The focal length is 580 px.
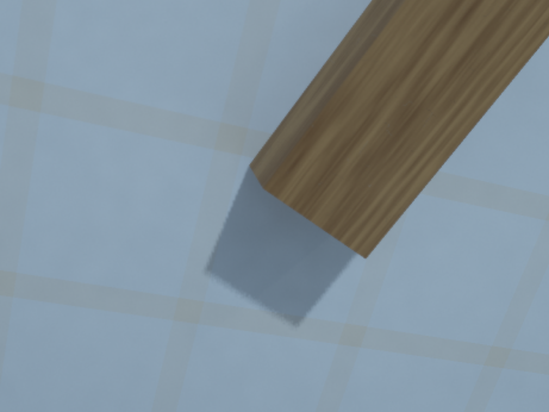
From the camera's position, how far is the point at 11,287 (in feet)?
0.546

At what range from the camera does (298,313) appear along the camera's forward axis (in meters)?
0.188

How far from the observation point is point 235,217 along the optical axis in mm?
173

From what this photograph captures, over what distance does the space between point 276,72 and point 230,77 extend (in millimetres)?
13

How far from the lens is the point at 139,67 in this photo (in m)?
0.154

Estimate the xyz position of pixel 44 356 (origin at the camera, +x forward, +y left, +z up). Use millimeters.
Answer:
(176, 71, -47)

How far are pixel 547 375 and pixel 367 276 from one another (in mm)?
85

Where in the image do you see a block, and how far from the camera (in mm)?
(415, 76), 146 mm

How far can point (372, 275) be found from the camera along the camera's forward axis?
0.621ft

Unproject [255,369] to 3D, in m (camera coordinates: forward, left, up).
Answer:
(0.192, 0.006, -0.054)

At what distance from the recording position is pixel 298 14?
15.8 centimetres

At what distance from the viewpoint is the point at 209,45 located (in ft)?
0.511

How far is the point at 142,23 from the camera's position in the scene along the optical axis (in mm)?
150

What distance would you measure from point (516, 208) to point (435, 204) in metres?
0.028
